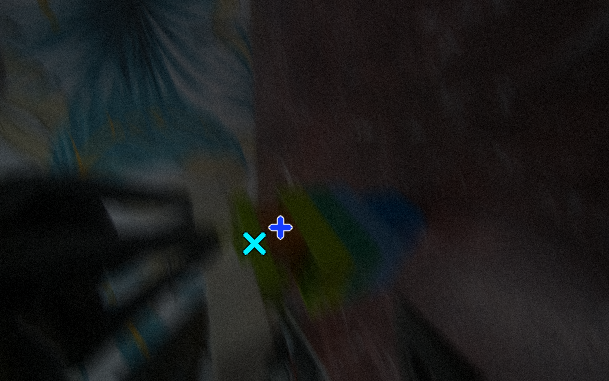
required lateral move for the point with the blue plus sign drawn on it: left
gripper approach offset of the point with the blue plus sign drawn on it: 31 mm
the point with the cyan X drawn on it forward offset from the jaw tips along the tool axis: 17 mm
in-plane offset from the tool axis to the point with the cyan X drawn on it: left 22 mm, up 20 mm
